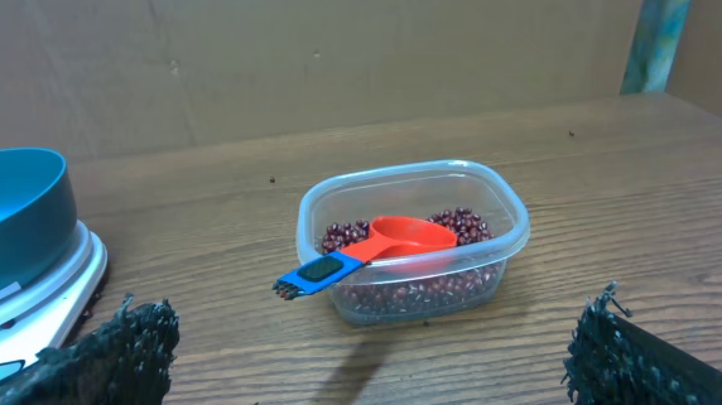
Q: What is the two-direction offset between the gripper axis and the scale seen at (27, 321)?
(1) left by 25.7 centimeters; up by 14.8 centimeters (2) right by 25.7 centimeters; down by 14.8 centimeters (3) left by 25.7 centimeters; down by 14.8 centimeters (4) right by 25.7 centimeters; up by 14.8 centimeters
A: 3
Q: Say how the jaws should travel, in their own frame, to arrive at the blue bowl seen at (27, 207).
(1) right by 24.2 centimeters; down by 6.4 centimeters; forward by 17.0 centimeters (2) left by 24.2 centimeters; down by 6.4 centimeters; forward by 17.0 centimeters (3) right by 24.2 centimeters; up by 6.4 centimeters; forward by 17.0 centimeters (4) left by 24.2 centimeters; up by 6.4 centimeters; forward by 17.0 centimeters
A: 2
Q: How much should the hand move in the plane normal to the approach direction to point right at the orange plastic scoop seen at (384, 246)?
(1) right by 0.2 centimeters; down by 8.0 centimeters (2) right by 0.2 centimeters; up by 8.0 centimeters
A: 1
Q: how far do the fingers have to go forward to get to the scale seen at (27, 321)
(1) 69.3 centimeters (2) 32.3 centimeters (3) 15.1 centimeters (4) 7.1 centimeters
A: 3
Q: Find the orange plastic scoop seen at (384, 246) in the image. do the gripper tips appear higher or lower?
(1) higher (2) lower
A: 2
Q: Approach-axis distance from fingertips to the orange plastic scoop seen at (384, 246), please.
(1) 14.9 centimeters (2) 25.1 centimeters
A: 1
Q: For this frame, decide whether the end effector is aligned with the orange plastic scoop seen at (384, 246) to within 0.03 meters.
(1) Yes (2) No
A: 2
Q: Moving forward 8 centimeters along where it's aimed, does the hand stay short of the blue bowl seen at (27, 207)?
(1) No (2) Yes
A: 2
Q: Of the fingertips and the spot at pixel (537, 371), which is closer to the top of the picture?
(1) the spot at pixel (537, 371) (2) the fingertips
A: 2
